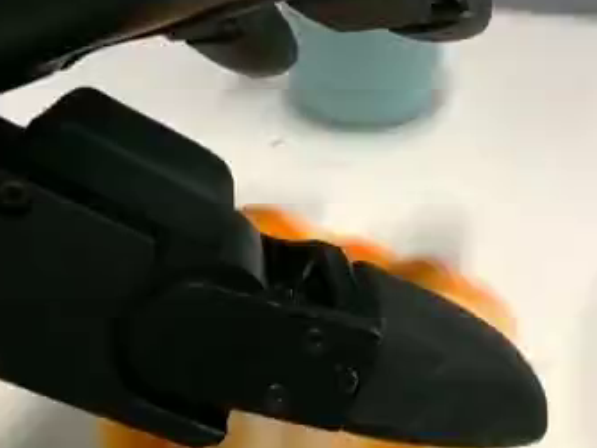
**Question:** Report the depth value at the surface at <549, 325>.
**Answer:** 0.215 m

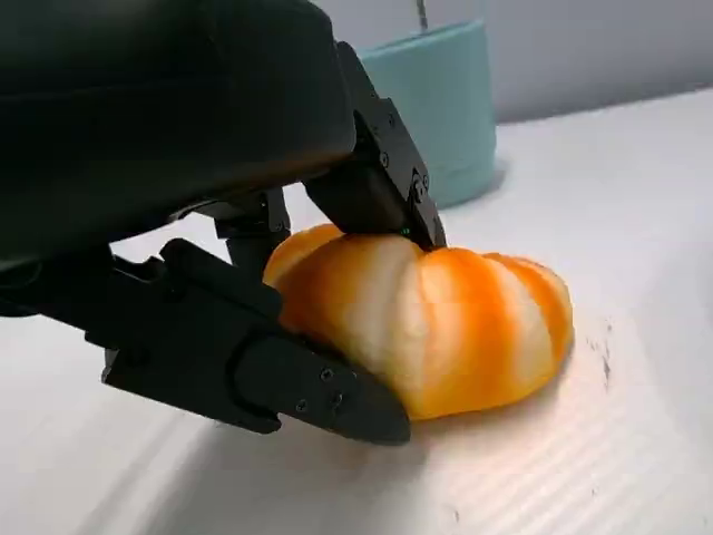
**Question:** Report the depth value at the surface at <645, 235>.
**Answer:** 0.204 m

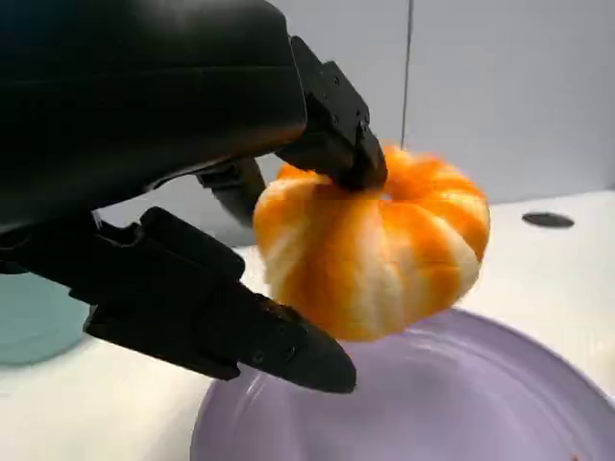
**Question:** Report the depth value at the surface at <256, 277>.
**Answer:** 0.374 m

